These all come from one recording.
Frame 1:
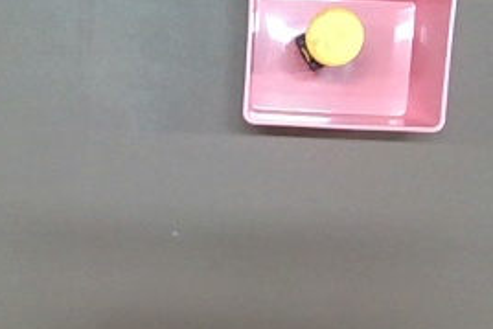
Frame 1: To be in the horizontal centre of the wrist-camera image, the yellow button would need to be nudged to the left.
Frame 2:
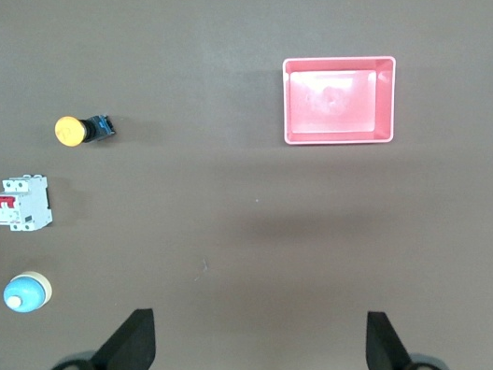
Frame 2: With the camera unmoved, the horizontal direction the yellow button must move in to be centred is right.
